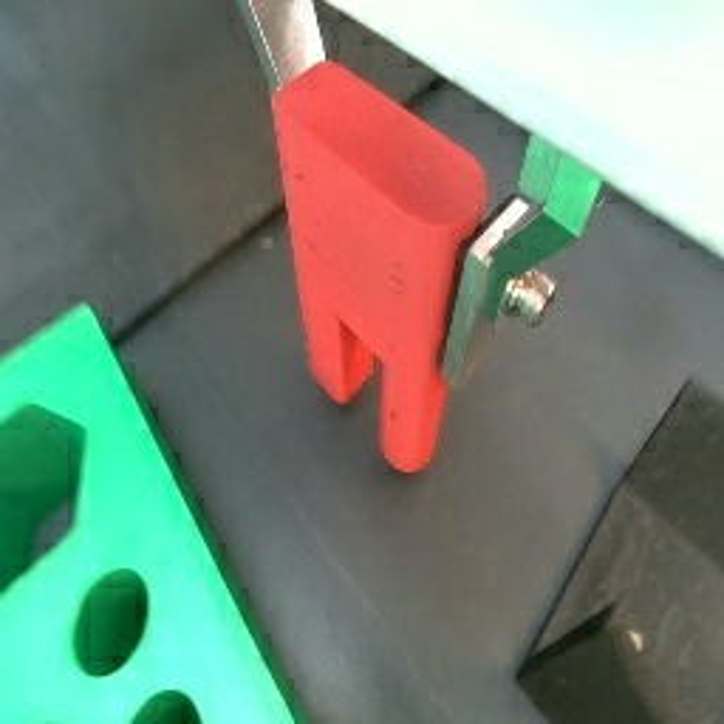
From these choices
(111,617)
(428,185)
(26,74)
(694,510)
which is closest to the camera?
(428,185)

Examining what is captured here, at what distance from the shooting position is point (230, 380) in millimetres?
219

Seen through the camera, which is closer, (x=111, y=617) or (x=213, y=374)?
(x=111, y=617)

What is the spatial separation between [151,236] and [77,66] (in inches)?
2.56

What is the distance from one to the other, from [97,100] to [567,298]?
0.816 ft

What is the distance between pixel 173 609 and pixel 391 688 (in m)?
0.08

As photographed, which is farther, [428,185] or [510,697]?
[510,697]

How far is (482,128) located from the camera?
0.988ft

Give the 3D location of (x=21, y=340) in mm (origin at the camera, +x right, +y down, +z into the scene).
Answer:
(-154, -8, 204)

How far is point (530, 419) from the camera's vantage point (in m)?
0.20

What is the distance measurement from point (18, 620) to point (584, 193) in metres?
0.17

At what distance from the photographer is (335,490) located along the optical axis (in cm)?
19.3

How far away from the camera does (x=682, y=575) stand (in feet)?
0.55

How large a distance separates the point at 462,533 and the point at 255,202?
0.571ft

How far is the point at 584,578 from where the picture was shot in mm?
168

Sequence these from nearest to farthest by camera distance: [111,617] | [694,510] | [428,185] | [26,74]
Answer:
[428,185], [111,617], [694,510], [26,74]

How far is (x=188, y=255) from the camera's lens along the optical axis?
0.24m

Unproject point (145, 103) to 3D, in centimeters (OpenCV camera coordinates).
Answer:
(-10.5, -9.9, 22.2)

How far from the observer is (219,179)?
0.797 feet

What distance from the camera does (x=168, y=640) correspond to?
12.2cm

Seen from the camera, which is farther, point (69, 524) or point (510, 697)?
point (69, 524)

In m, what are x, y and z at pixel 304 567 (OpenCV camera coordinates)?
(-0.020, 0.061, 0.179)

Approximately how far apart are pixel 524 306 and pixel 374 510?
0.10 meters
